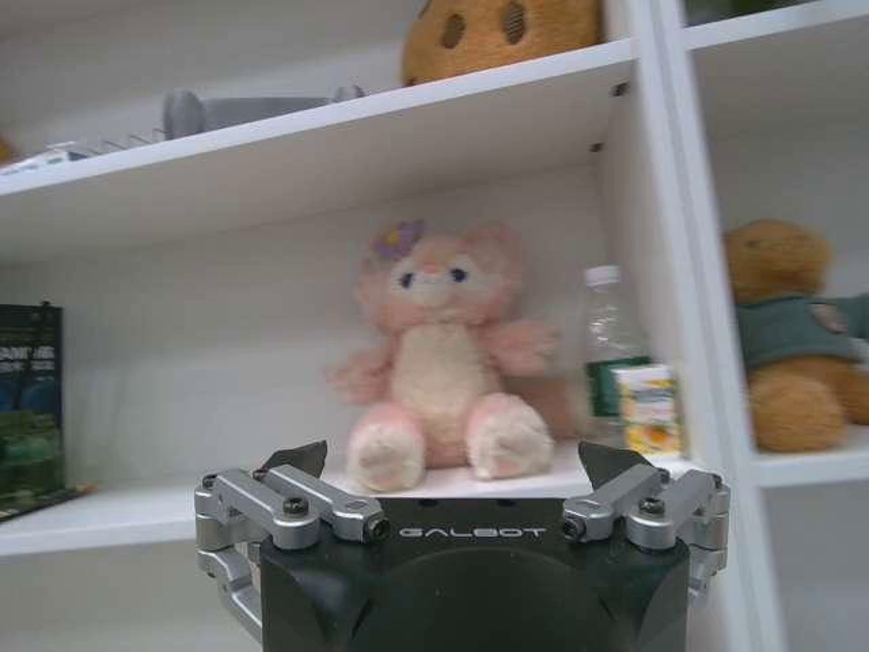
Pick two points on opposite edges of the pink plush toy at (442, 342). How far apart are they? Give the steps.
Real span ≈ 24.2 cm
Opposite edges: (431, 236), (456, 464)
Span in pixels = √((456 − 431)² + (464 − 236)²) = 229 px
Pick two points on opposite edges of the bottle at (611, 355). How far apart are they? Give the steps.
Real span ≈ 5.8 cm
Opposite edges: (585, 355), (648, 355)
Span in pixels = 648 − 585 = 63 px
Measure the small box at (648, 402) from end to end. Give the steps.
Real span ≈ 7.4 cm
Opposite edges: (643, 365), (655, 453)
Span in pixels = √((655 − 643)² + (453 − 365)²) = 89 px
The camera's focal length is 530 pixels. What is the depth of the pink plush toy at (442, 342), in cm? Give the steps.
Depth = focal length × real span ÷ span in pixels = 530 × 24.2 ÷ 229 = 56.0 cm
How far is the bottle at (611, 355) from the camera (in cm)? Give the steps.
Depth = focal length × real span ÷ span in pixels = 530 × 5.8 ÷ 63 = 48.8 cm
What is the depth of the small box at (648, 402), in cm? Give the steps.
Depth = focal length × real span ÷ span in pixels = 530 × 7.4 ÷ 89 = 44.1 cm
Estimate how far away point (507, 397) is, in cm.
50.7
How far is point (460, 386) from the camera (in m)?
0.534
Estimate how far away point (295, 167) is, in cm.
54.3
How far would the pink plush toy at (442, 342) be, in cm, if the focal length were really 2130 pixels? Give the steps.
Depth = focal length × real span ÷ span in pixels = 2130 × 24.2 ÷ 229 = 225.1 cm
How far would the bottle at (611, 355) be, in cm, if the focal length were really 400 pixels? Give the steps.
Depth = focal length × real span ÷ span in pixels = 400 × 5.8 ÷ 63 = 36.8 cm
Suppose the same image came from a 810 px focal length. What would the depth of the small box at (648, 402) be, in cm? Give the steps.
Depth = focal length × real span ÷ span in pixels = 810 × 7.4 ÷ 89 = 67.3 cm
